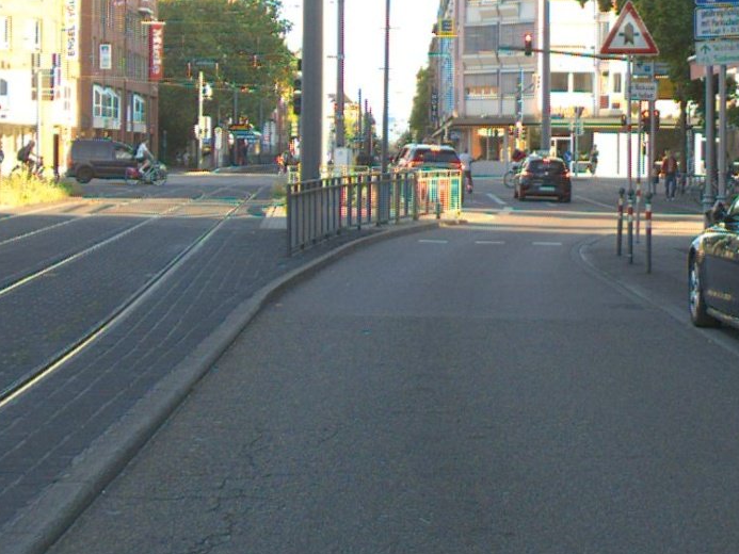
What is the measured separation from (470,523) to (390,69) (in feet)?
85.6

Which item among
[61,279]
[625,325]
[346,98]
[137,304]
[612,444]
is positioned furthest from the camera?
[346,98]

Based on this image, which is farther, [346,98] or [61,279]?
[346,98]

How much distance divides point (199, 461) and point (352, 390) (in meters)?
2.65

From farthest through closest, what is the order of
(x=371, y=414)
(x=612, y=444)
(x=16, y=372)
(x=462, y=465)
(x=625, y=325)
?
(x=625, y=325) → (x=16, y=372) → (x=371, y=414) → (x=612, y=444) → (x=462, y=465)

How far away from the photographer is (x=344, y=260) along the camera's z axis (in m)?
24.8

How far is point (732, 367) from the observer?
12844 millimetres

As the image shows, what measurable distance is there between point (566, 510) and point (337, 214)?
21131 mm

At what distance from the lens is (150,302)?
16.8m

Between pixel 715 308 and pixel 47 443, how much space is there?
7.97 meters

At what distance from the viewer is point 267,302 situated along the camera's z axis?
55.7 feet

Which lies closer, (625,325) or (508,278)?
(625,325)

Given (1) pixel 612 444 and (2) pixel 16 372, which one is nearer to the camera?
(1) pixel 612 444

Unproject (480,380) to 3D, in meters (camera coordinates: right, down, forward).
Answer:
(0.76, 0.68, 11.90)

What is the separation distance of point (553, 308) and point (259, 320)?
3.31 metres

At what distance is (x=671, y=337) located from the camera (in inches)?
582

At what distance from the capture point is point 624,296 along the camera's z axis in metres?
19.0

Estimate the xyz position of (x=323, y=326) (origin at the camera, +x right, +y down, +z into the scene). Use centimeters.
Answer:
(-40, 41, 1537)

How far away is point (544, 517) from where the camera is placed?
24.4 feet

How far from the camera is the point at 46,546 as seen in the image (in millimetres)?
6645

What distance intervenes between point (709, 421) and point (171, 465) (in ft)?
11.1

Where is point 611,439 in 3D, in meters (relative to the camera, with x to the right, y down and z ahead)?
(1.33, 0.85, 9.45)

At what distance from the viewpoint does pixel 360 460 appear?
8775 mm
